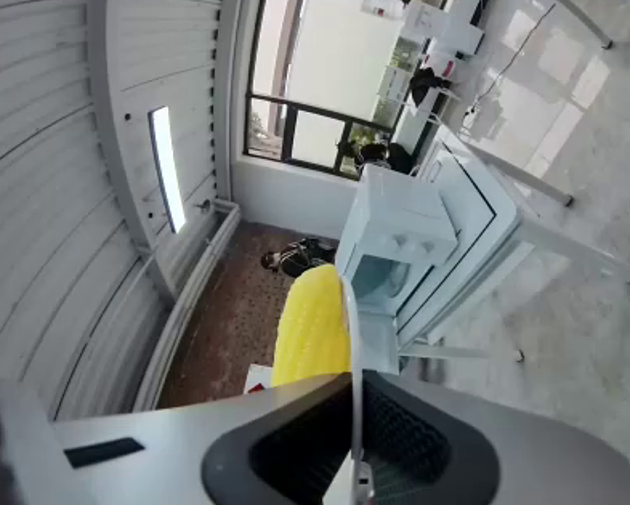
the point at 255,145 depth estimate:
3758 millimeters
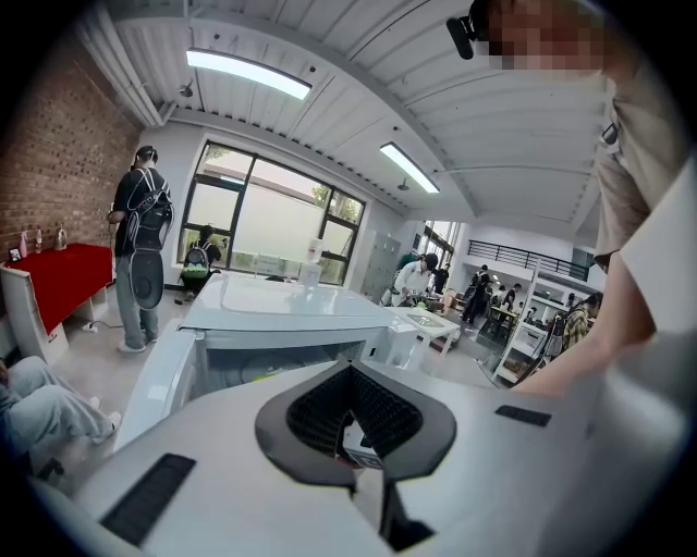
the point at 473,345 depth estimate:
2592 millimeters
